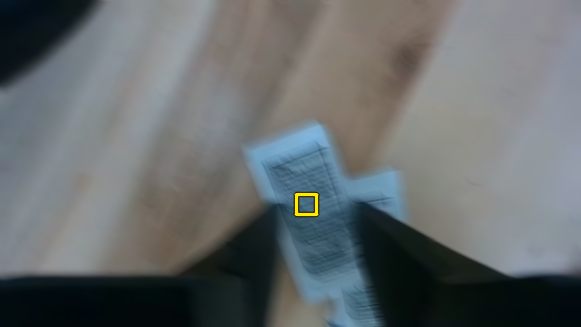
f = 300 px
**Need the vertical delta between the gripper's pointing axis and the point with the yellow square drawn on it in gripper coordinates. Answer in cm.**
0.4 cm up

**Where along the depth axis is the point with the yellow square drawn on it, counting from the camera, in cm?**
11.1 cm

